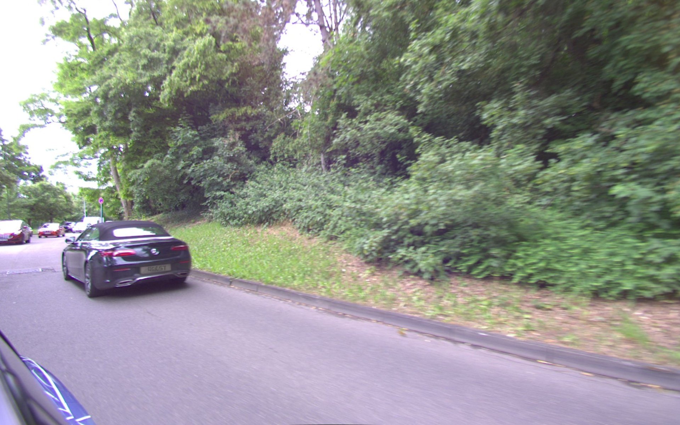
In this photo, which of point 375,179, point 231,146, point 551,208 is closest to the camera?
point 551,208

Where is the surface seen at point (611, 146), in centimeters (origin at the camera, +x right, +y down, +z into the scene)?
(391, -90, 498)

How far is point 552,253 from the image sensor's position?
4742 mm

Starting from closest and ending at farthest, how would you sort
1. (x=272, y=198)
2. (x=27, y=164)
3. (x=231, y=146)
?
(x=272, y=198) → (x=231, y=146) → (x=27, y=164)

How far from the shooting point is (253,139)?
19.0m

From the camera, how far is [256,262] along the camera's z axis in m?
8.14

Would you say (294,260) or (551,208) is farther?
(294,260)

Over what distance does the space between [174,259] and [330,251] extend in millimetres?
3210

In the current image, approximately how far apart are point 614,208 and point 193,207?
20606mm

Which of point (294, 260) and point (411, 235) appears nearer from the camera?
point (411, 235)

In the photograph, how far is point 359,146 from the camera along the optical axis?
36.4 ft

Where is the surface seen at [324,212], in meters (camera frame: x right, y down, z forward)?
(-0.29, 0.03, 9.57)

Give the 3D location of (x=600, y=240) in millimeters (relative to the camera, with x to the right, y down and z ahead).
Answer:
(3556, 382, 4720)

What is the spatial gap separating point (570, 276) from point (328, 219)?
19.7 feet

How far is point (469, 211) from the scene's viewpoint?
5.95 metres

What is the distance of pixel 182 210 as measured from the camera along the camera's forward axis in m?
23.0

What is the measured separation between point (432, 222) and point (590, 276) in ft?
7.73

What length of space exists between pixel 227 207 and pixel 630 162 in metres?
12.5

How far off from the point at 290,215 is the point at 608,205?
8102 millimetres

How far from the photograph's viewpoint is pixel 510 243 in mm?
5474

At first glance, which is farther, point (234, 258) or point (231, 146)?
point (231, 146)

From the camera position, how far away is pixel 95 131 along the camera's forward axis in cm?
1929

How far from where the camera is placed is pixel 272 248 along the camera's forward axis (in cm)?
921
